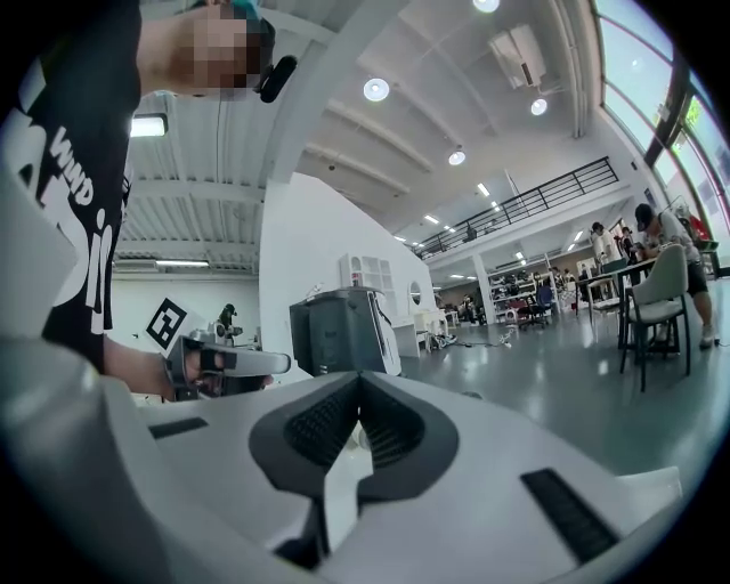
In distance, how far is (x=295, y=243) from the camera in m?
2.51

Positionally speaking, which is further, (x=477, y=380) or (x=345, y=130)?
(x=345, y=130)

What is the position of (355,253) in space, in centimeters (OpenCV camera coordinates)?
(-14.6, -59.5, 297.4)

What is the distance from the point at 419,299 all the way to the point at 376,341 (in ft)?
10.08

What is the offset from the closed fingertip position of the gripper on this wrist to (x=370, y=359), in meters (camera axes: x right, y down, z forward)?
(0.056, 0.500, 1.159)

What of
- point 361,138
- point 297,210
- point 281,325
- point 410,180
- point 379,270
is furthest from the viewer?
point 410,180

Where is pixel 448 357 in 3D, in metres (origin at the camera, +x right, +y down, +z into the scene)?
(1.324, 1.087, 2.423)

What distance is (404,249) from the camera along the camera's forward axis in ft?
14.20

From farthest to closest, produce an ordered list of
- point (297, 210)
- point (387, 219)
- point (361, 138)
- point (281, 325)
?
point (387, 219) → point (361, 138) → point (297, 210) → point (281, 325)

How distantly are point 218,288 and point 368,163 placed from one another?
21.186ft

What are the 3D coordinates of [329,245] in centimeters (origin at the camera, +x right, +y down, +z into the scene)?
(-60.0, -73.0, 291.8)

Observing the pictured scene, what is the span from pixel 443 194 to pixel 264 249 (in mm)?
7368

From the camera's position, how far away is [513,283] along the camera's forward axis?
4408 mm

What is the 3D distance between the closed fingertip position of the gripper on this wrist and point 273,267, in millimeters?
1630

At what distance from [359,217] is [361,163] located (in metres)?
3.67

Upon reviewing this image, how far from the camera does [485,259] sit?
584.2 centimetres

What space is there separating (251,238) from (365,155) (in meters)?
5.00

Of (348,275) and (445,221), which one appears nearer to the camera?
(348,275)

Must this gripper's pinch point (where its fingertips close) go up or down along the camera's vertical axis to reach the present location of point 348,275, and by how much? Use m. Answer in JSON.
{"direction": "up", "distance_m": 0.256}

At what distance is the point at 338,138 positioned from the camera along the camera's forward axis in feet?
14.90

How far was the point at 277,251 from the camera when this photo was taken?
153.9cm

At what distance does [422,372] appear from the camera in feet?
6.57

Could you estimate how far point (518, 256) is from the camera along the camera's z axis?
18.403ft

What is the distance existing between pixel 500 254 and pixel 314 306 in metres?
7.12

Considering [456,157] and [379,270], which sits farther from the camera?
[456,157]

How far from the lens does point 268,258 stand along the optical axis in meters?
1.48

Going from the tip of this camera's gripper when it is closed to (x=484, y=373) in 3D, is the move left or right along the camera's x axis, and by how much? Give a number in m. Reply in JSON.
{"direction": "right", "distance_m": 1.308}
